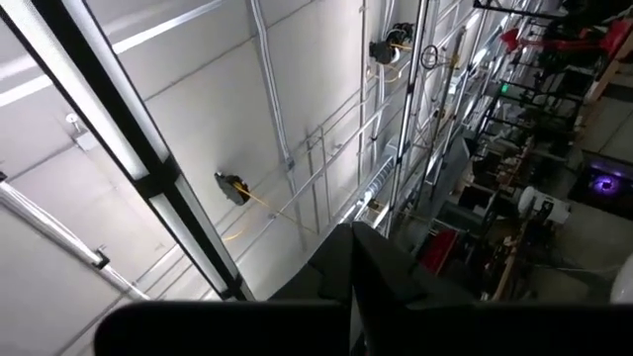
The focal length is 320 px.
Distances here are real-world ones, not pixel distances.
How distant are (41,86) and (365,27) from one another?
3.078 meters

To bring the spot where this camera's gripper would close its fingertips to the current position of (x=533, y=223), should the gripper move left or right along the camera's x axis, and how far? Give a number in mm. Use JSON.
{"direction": "right", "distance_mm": 2179}

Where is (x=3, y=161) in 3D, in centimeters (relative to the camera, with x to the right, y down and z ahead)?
(-165.2, -9.7, 166.7)

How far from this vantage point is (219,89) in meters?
2.527

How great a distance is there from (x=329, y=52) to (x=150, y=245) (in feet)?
8.274

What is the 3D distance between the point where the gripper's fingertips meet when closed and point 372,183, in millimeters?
5039

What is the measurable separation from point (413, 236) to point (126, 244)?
394.4 centimetres

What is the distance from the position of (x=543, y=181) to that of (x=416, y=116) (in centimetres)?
185.3

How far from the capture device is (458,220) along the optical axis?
14.749 feet

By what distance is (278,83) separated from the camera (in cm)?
298.0

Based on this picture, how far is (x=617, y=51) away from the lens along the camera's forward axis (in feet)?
5.662

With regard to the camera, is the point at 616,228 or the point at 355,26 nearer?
the point at 616,228

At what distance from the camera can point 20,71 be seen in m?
1.540

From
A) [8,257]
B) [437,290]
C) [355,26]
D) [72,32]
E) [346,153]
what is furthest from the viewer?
[346,153]

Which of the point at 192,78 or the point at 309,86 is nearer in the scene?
the point at 192,78

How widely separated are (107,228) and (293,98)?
1965 millimetres

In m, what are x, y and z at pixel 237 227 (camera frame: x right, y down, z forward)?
(-0.834, 0.499, 3.341)

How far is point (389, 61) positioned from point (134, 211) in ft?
10.564

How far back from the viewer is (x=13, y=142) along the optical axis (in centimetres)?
166.5

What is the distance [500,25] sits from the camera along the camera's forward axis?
4.864 metres

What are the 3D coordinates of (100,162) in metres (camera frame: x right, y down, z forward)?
(-1.406, -0.113, 2.052)

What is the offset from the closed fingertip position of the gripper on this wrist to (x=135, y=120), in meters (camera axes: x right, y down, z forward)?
(-0.746, -0.260, 1.170)

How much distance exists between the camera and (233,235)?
10.947ft

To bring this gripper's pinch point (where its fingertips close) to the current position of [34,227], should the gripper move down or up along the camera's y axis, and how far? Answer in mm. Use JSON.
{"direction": "down", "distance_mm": 268}

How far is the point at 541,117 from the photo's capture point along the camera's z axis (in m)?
4.292

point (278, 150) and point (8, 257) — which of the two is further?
point (278, 150)

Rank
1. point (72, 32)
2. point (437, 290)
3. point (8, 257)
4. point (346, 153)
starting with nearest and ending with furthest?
1. point (437, 290)
2. point (72, 32)
3. point (8, 257)
4. point (346, 153)
